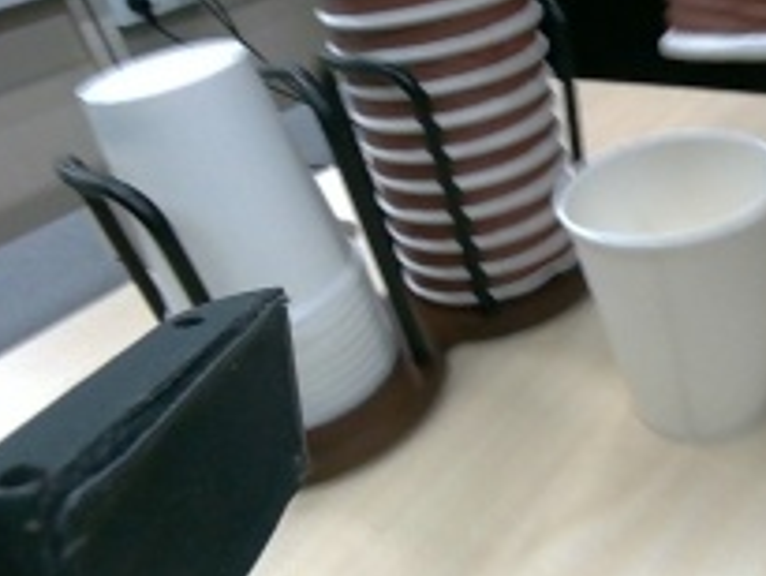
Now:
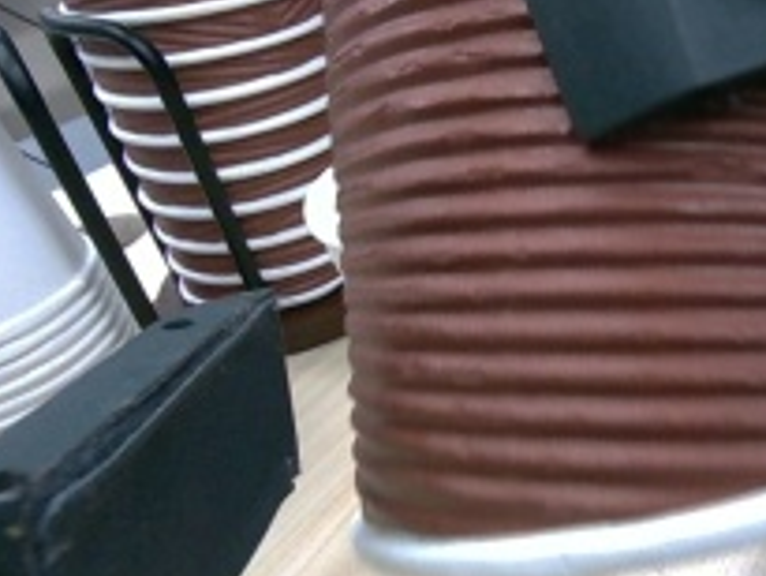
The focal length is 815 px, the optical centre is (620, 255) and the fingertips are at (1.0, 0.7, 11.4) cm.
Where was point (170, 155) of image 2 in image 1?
[413, 169]
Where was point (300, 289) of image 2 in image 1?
[511, 279]
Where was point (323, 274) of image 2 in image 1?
[532, 266]
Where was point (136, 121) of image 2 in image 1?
[387, 141]
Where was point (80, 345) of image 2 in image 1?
[353, 326]
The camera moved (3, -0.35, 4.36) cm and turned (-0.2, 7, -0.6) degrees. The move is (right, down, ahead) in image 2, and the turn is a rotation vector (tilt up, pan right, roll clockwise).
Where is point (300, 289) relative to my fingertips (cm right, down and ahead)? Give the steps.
Same point in image 1: (511, 279)
Lens distortion: small
Corrected for the turn = (511, 279) rotated by (0.2, -7, 0.6) degrees = (407, 275)
Parallax in x = 407 − 300 = 107 px
Pixels from centre = 407 − 620 = -213 px
Depth = (focal length × move right − pixels from centre × move ahead) / parallax = (815 × 3 − (-213) × 4.36) / 107 = (2445 − (-928.68)) / 107 = 3373.68 / 107 = 31.5 cm
Right of the camera = (x − centre x) × depth / focal length = (300 − 620) × 31.5 / 815 = -12.4 cm
Down from the camera = (y − centre y) × depth / focal length = (289 − 255) × 31.5 / 815 = 1.3 cm
Offset = (right, down, depth) − fingertips = (-12.4, 1.3, 31.5) − (1.0, 0.7, 11.4) = (-13.4, 0.6, 20.1) cm
Between the fingers? no
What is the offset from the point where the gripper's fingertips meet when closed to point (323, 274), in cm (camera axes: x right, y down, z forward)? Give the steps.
Same point in image 1: (532, 266)
Lens distortion: small
Corrected for the turn = (532, 266) rotated by (0.2, -7, 0.6) degrees = (429, 262)
Parallax in x = 429 − 323 = 106 px
Pixels from centre = 429 − 620 = -191 px
Depth = (focal length × move right − pixels from centre × move ahead) / parallax = (815 × 3 − (-191) × 4.36) / 106 = (2445 − (-832.76)) / 106 = 3277.76 / 106 = 30.9 cm
Right of the camera = (x − centre x) × depth / focal length = (323 − 620) × 30.9 / 815 = -11.3 cm
Down from the camera = (y − centre y) × depth / focal length = (274 − 255) × 30.9 / 815 = 0.7 cm
Offset = (right, down, depth) − fingertips = (-11.3, 0.7, 30.9) − (1.0, 0.7, 11.4) = (-12.3, 0.0, 19.5) cm
Between the fingers? no
